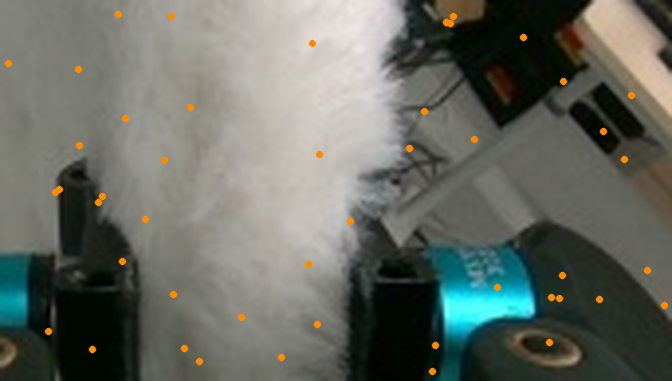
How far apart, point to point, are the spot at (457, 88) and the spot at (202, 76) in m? 2.553 metres
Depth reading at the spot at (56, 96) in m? 0.108 metres
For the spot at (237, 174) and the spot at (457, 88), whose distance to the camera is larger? the spot at (457, 88)
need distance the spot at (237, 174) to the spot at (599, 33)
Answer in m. 1.134 metres
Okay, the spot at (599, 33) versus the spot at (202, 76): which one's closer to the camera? the spot at (202, 76)
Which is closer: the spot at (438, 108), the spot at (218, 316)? the spot at (218, 316)
